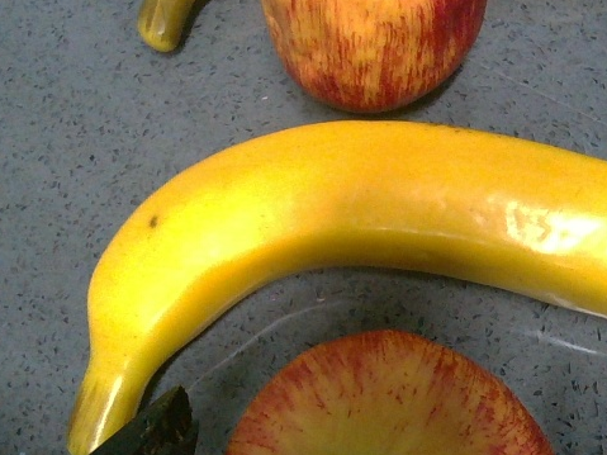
If you had to move the banana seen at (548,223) by hand to line it up with the gripper, which sideways direction in the image would you move it? left
If the camera-carrying gripper advances 20 mm, do the fingertips travel past the point even with the banana? Return a boolean. False
up or down in the image to move the gripper away from the banana? down
